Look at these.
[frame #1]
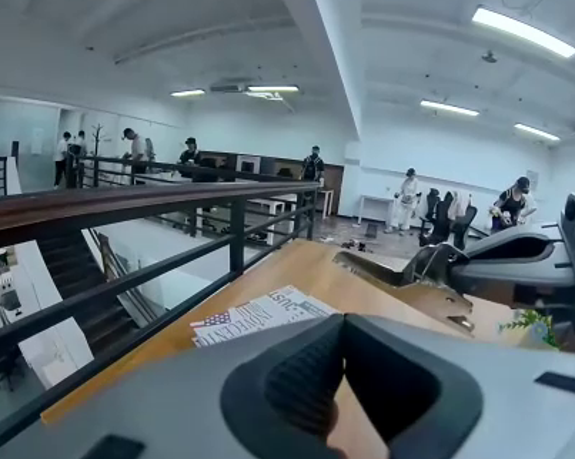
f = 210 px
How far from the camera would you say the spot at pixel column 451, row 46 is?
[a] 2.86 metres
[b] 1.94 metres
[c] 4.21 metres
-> b
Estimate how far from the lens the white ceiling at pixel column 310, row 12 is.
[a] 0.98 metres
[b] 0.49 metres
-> a
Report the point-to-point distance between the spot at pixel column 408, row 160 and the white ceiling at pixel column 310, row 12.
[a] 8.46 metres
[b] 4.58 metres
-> b
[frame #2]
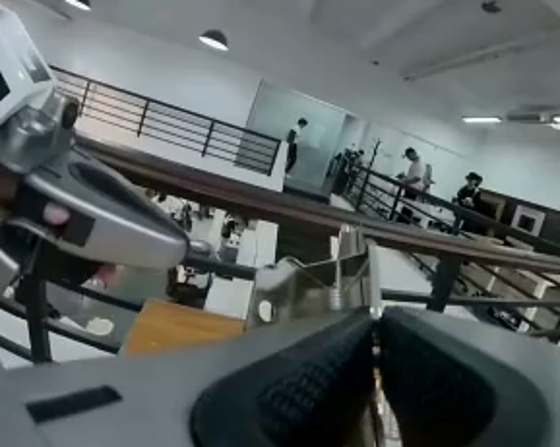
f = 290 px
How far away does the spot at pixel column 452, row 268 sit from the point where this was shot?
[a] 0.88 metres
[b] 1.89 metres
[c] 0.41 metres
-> a
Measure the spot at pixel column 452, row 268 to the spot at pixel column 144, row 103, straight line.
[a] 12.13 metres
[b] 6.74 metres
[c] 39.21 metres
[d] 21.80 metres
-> b
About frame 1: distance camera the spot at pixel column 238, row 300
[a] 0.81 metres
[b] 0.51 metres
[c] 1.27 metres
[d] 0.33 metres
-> b
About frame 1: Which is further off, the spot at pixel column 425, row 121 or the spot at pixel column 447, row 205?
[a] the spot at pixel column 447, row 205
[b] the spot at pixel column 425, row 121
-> b
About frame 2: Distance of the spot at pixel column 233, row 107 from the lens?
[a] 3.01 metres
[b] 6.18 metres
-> b
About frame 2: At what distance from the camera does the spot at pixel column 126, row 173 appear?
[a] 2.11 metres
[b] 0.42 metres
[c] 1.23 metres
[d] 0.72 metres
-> d
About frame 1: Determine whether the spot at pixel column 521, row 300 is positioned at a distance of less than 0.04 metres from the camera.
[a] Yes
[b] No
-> b
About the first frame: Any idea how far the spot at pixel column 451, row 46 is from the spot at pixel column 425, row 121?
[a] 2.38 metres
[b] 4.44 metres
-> a
